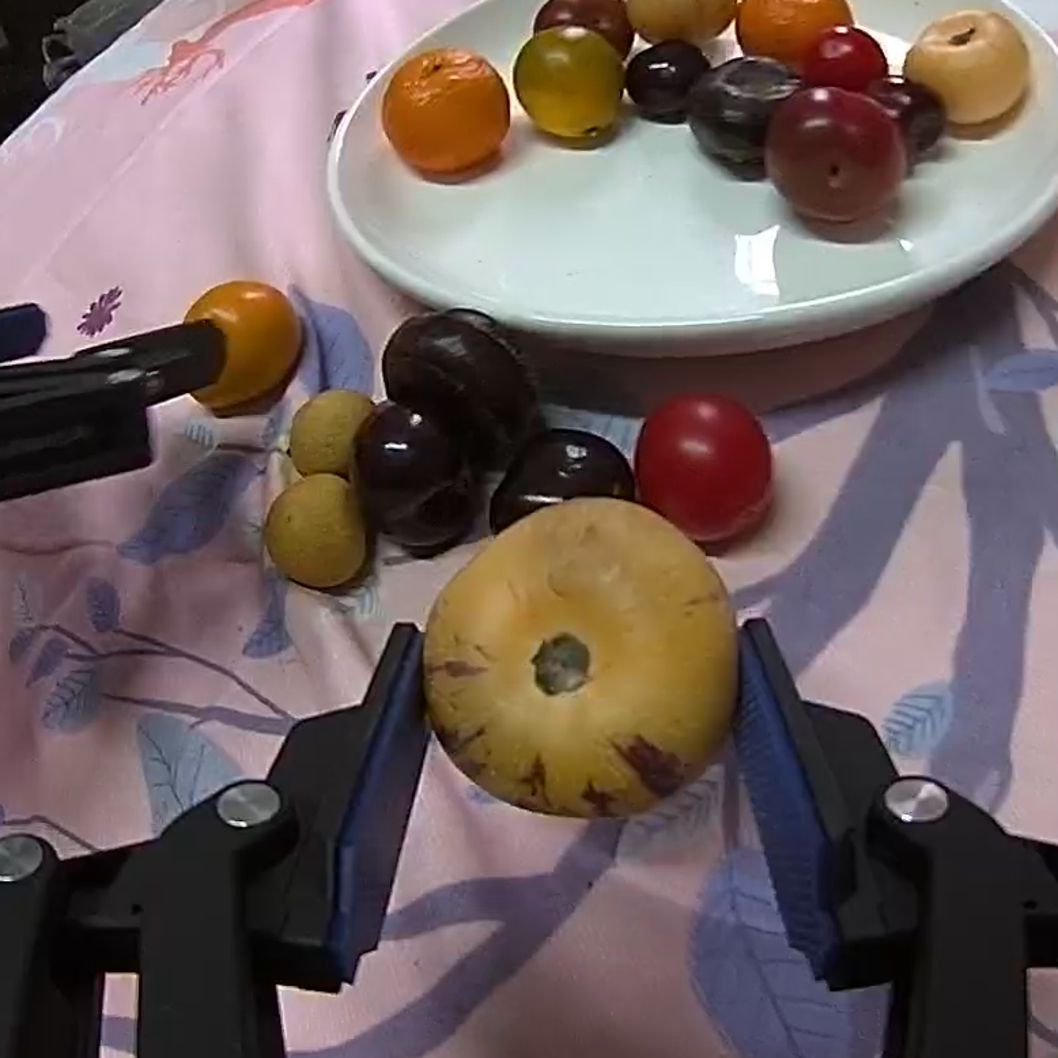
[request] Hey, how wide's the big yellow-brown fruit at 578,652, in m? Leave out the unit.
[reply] 0.043
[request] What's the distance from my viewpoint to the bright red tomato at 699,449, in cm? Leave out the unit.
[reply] 17.4
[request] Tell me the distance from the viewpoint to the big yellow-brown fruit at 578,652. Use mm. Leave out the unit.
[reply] 108
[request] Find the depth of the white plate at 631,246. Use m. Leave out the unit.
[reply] 0.249
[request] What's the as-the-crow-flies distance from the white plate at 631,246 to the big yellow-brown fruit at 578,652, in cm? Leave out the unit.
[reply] 16.6
